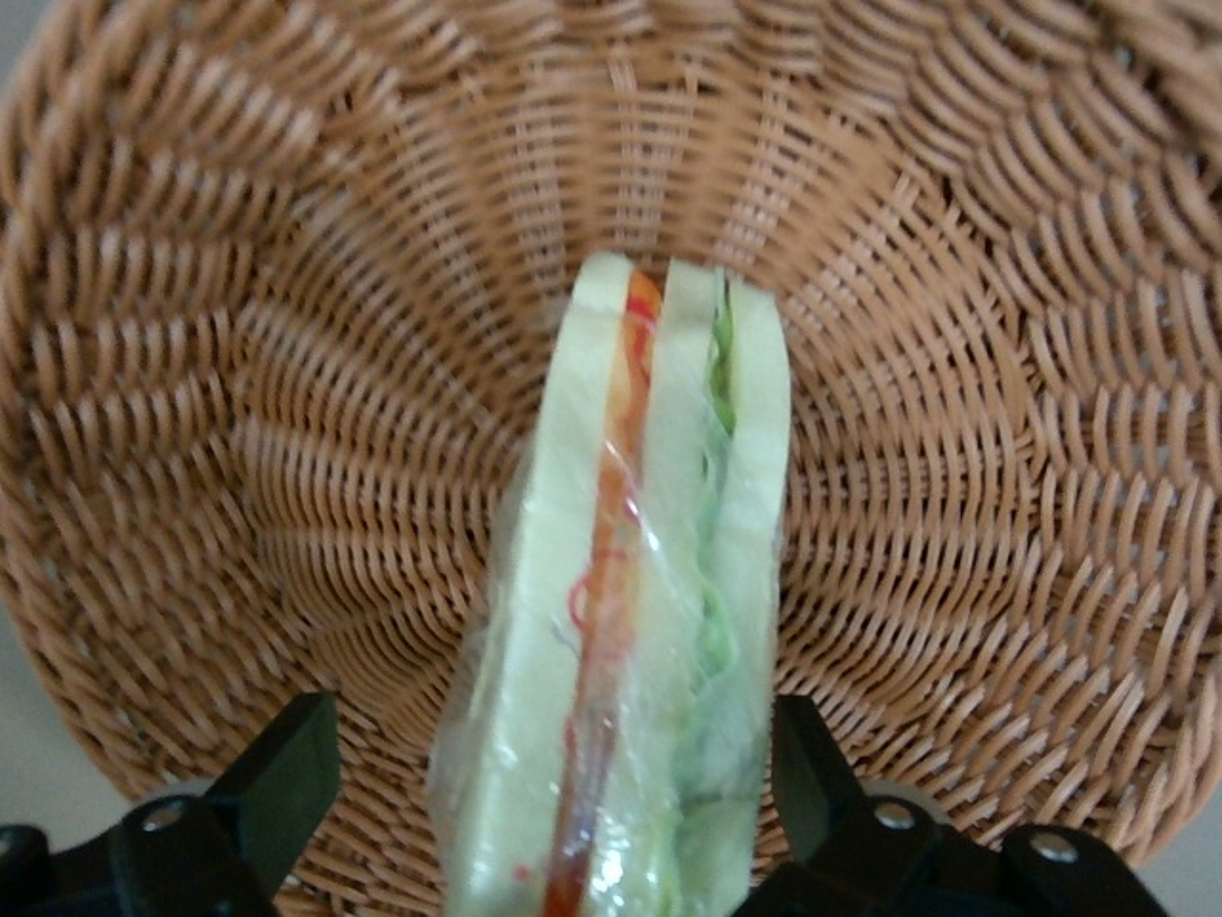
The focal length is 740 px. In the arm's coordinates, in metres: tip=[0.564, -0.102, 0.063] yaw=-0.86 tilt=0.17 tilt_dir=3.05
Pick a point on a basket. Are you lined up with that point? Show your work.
Basket: at (298, 224)
Spot straight below the gripper: (593, 604)
Error right in the image ≈ -0.074 m
Error up in the image ≈ 0.104 m
Image right, in the arm's axes = (cos(yaw), sin(yaw)) = (cos(-0.86), sin(-0.86)) = (0.652, -0.758)
Image up, in the arm's axes = (-sin(yaw), cos(yaw)) = (0.758, 0.652)
Move = error right · image right + error up · image up = -0.074 · (0.652, -0.758) + 0.104 · (0.758, 0.652) = (0.031, 0.124) m
Goal = tip + move = (0.564, -0.102) + (0.031, 0.124) = (0.595, 0.022) m
Length of the move = √(0.031² + 0.124²) = 0.128 m
Lined up (within 0.02 m)? 0.128 ≥ 0.02, so no
